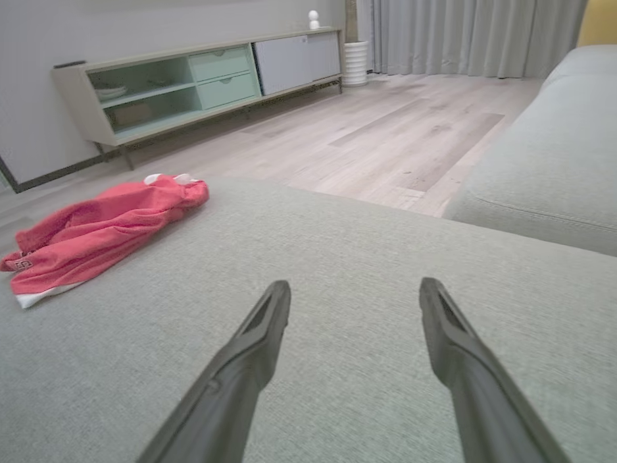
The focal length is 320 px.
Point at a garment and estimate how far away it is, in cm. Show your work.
Position in the image: (90, 234)
Edge pixels: (89, 199), (119, 260)
Apparent size = √((119 − 89)² + (260 − 199)²) = 68 px
Actual size ≈ 7.8 cm
Distance = focal length × actual size / apparent size = 320 × 7.8 / 68 = 36.7 cm
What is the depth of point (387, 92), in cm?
276.7
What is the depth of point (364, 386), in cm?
20.6
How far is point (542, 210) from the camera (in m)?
0.459
